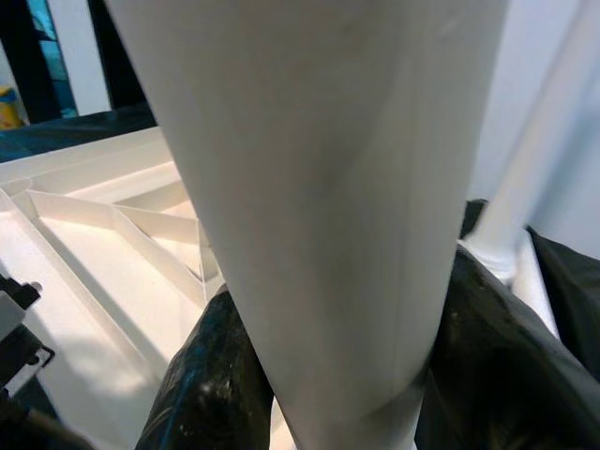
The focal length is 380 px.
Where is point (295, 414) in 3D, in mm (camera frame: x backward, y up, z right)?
(-71, -36, -1)

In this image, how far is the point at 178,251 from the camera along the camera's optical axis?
412 millimetres

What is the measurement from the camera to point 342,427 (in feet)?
0.224

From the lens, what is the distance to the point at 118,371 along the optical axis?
0.274 metres

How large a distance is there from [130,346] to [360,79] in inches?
12.01

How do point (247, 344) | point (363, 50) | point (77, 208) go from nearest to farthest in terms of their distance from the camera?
point (363, 50)
point (247, 344)
point (77, 208)

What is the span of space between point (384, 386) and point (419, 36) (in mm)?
52

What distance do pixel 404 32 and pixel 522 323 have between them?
46 millimetres

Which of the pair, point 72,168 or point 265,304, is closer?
point 265,304

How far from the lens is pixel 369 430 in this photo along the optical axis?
70 millimetres

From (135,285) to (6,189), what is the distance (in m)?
0.195

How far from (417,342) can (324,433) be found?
27mm

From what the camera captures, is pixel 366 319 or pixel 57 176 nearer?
pixel 366 319

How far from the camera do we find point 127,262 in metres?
0.372

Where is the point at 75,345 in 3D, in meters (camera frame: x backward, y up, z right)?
(-0.278, -0.093, -0.167)

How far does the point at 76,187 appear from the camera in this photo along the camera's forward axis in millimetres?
455

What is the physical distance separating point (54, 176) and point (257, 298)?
486mm

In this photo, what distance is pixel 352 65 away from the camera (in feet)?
0.139

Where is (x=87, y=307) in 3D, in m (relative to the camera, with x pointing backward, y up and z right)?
(-0.311, -0.073, -0.177)

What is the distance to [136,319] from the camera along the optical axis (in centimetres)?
31.8

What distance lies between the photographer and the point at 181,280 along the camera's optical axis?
1.201 ft

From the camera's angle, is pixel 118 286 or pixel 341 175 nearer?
pixel 341 175

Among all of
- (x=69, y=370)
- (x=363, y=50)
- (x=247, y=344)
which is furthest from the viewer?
(x=69, y=370)
